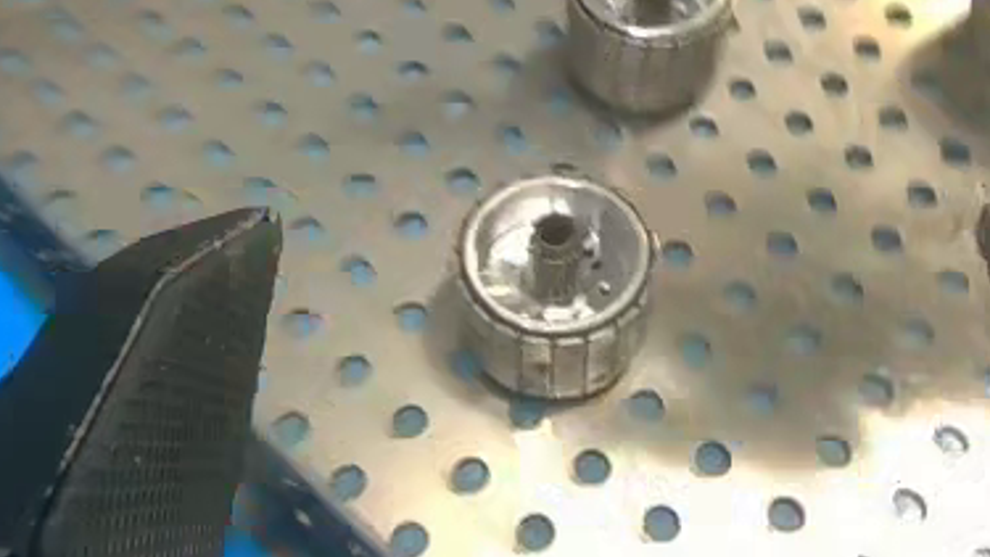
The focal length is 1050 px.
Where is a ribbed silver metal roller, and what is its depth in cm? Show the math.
Position in the image: (553, 252)
Endpoints: (555, 178), (555, 397)
Size in the image = 397 − 178 = 219 px
True size ≈ 3.9 cm
Distance = focal length × true size / size in the image = 1050 × 3.9 / 219 = 18.7 cm
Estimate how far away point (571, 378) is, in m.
0.183
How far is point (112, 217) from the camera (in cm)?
21.6
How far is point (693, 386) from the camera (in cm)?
18.9
